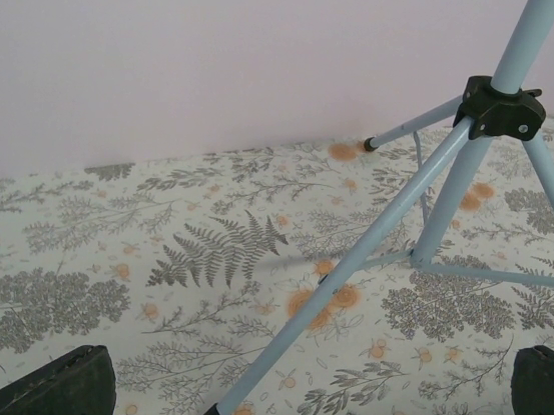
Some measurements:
please estimate depth for pixel (503, 393)
38.1 centimeters
please estimate depth for pixel (496, 408)
37.1 centimeters
please estimate depth for pixel (209, 230)
49.7 centimeters
please estimate depth for pixel (11, 255)
45.4 centimeters
please estimate depth for pixel (14, 410)
6.8 centimeters
please estimate depth for pixel (405, 328)
42.3 centimeters
